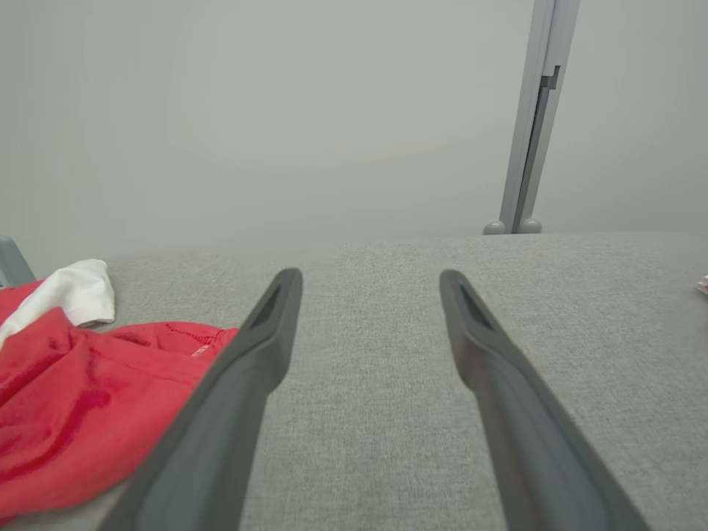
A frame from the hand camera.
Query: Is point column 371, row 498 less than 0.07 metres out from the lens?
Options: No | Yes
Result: No
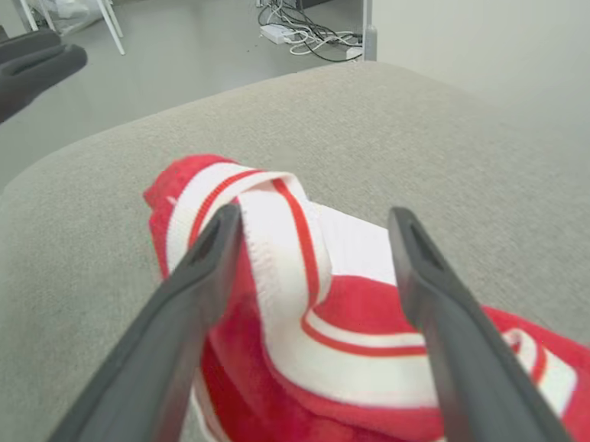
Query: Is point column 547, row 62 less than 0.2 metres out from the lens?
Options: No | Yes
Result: No
